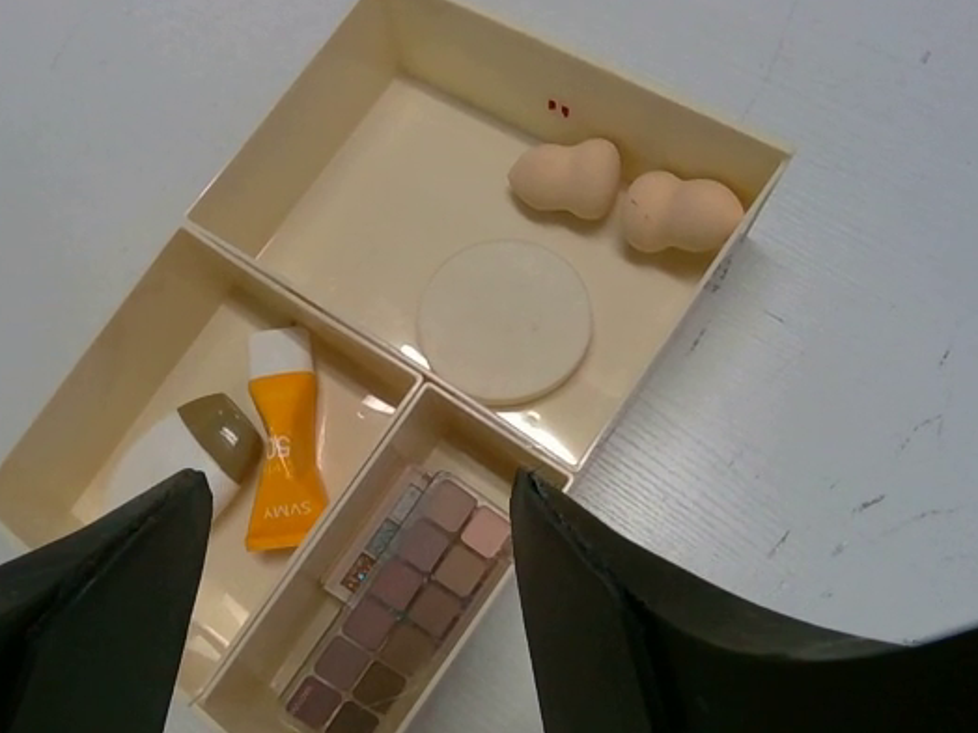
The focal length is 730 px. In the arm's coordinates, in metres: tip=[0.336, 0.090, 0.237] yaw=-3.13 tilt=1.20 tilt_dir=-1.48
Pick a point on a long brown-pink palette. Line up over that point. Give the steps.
Long brown-pink palette: pixel (430, 579)
Where the gripper would land: (456, 569)
Offset right in the image ≈ -0.012 m
Offset up in the image ≈ -0.005 m
Image right, in the arm's axes = (cos(yaw), sin(yaw)) = (cos(-3.13), sin(-3.13)) = (-1.000, -0.012)
Image up, in the arm's axes = (-sin(yaw), cos(yaw)) = (0.012, -1.000)
Move = offset right × image right + offset up × image up = -0.012 × (-1.000, -0.012) + (-0.005) × (0.012, -1.000) = (0.012, 0.005) m
Goal = tip + move = (0.336, 0.090) + (0.012, 0.005) = (0.348, 0.095) m
Length of the move = √(0.012² + 0.005²) = 0.013 m
Lined up already (within 0.02 m)? 0.013 < 0.02, so yes
